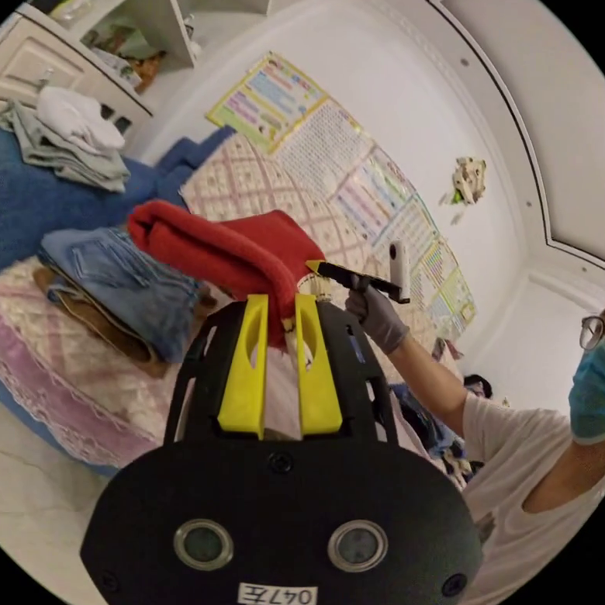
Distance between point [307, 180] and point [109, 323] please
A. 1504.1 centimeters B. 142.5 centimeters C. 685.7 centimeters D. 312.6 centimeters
B. 142.5 centimeters
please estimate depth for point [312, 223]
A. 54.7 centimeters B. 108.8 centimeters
B. 108.8 centimeters
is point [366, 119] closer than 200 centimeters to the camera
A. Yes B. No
A. Yes
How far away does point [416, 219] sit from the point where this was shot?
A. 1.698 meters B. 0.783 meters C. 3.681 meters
A. 1.698 meters
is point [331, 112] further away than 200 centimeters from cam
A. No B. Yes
A. No
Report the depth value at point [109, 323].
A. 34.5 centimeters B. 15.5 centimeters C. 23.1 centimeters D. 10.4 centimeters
A. 34.5 centimeters
